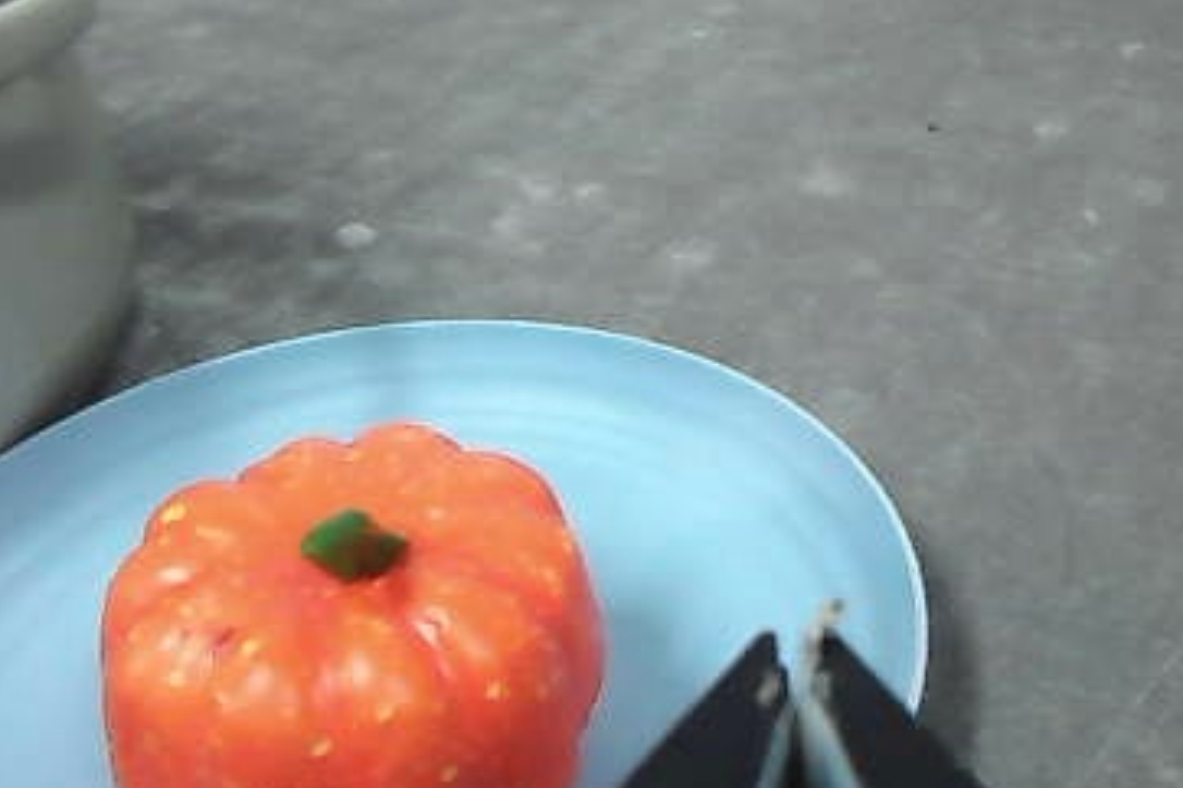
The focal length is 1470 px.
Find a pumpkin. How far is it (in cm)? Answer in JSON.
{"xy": [351, 658], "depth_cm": 22.0}
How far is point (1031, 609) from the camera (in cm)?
30.8
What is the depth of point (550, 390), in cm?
34.6
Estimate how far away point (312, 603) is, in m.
0.23
